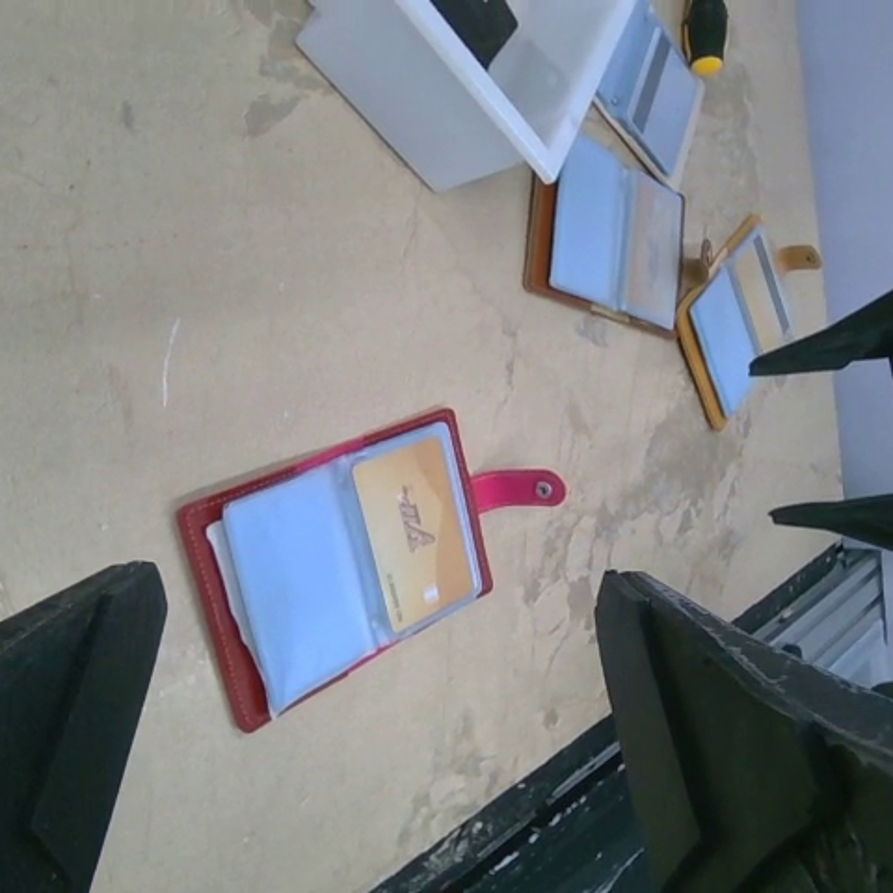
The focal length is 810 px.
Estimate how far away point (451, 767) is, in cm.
43.0
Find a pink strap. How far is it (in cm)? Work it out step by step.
Pixel: (531, 488)
Edge pixels: (472, 493), (563, 486)
Apparent size = sqrt((563 - 472)**2 + (493 - 486)**2) = 91 px
Real size ~ 5.0 cm
Distance from the camera = focal length * real size / apparent size = 810 * 5.0 / 91 = 44.5 cm
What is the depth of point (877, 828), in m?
0.060
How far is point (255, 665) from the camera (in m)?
0.347
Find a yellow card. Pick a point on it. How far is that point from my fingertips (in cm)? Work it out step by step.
Where the fingertips would meet: at (377, 583), depth ~ 14.8 cm
Yellow card: at (404, 482), depth ~ 39.2 cm
Forward = object depth - fingertip depth = 39.2 - 14.8 = 24.4 cm
Right of the fingertips ~ 0.1 cm
Down from the fingertips ~ -0.9 cm
Total distance = sqrt(forward**2 + right**2 + down**2) = sqrt(24.4**2 + 0.1**2 + (-0.9)**2) = 24.4 cm
